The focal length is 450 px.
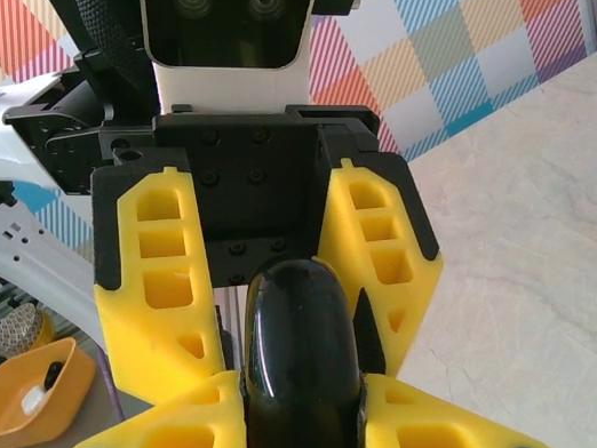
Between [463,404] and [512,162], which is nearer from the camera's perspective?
[463,404]

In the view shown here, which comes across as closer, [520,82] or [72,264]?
[72,264]

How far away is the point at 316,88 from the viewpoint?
0.710 meters

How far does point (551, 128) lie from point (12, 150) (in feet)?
2.078

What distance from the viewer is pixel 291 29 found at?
4.68 inches

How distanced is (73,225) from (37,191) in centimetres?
7.7

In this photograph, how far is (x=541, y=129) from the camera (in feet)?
2.058

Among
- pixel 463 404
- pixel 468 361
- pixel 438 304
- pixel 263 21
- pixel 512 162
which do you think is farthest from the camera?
pixel 512 162

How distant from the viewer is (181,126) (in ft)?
0.444

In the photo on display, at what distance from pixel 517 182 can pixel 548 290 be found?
0.591 feet

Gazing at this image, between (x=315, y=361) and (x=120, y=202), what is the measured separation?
2.60 inches

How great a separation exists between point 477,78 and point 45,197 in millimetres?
733

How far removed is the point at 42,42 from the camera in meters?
0.613

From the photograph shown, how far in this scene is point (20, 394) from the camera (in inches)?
31.71

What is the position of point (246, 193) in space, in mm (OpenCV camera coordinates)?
(-17, -10, 151)

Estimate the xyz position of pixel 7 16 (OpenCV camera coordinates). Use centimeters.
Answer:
(-38.3, -27.3, 59.1)

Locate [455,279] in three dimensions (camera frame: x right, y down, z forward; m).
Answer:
(0.182, 0.064, 0.517)

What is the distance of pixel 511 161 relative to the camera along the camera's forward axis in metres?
0.612

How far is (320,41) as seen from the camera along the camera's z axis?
67.4 cm

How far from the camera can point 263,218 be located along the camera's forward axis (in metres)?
0.157

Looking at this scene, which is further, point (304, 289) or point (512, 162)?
point (512, 162)

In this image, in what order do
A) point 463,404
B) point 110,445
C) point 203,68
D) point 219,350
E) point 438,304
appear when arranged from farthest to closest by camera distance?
point 438,304 → point 463,404 → point 203,68 → point 219,350 → point 110,445

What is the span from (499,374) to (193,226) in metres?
0.394
